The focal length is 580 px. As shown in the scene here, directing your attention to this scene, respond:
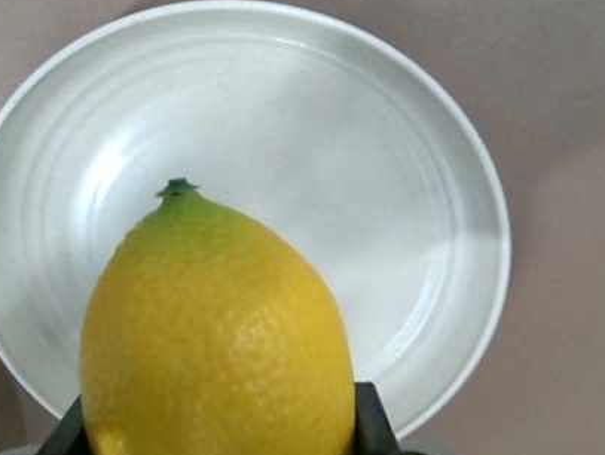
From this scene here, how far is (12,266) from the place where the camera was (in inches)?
8.90

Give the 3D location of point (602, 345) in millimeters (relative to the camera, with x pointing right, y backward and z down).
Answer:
(133, -267, 52)

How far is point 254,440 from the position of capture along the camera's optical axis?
111 mm

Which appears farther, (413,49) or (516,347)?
(516,347)

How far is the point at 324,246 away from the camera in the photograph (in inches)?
9.15

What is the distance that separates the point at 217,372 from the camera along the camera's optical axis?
0.360 ft

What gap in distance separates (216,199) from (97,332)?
110mm

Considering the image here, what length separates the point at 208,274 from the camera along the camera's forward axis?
0.114 metres

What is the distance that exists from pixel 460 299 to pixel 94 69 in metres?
0.162

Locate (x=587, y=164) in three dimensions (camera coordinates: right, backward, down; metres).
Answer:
(0.111, -0.228, -0.025)

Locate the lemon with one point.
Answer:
(217, 369)

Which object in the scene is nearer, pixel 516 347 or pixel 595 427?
pixel 516 347

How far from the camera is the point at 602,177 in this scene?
0.231m

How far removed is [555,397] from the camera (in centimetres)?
27.9

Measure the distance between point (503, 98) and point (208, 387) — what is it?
0.161 m

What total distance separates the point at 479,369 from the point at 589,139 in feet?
0.370

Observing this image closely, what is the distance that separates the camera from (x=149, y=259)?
0.385 ft

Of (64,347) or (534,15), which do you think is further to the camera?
(64,347)
